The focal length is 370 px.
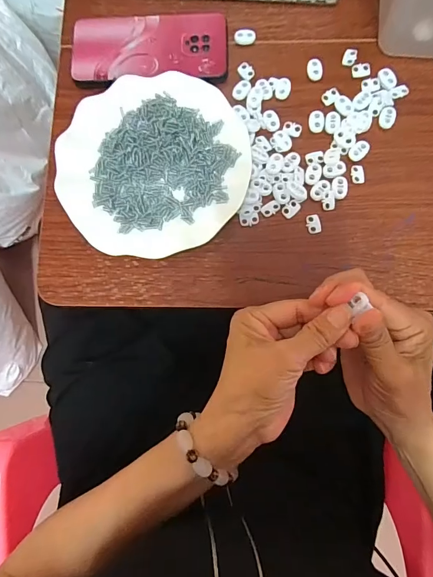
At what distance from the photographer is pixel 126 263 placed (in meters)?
0.365

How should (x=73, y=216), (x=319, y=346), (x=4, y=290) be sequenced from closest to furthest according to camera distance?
(x=319, y=346), (x=73, y=216), (x=4, y=290)

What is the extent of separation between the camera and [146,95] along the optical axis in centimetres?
37.5

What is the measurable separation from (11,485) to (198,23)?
51.2 centimetres

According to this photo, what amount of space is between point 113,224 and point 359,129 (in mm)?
258

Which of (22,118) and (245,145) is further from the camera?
(22,118)

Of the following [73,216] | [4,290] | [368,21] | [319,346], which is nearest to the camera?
[319,346]

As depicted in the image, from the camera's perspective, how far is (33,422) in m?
0.478

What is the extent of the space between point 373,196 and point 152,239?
0.220m

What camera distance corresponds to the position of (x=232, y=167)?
0.358 metres

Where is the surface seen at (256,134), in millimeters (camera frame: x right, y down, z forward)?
(41, -156, 377)

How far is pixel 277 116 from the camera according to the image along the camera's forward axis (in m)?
0.378

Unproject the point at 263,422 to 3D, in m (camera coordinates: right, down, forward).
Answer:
(0.030, 0.088, 0.238)

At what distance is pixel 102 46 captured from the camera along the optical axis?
0.397 metres

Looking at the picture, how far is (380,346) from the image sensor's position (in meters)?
0.250

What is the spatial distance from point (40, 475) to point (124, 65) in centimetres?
46.4

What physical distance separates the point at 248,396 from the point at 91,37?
40.8 centimetres

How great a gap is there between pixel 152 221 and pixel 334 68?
0.821ft

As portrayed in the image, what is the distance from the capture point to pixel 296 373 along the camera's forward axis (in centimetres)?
23.4

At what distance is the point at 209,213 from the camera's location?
0.353 meters

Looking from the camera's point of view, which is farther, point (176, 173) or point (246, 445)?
point (176, 173)

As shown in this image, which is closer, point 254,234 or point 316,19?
point 254,234

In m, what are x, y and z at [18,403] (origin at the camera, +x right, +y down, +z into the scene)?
(-0.456, 0.265, 0.845)
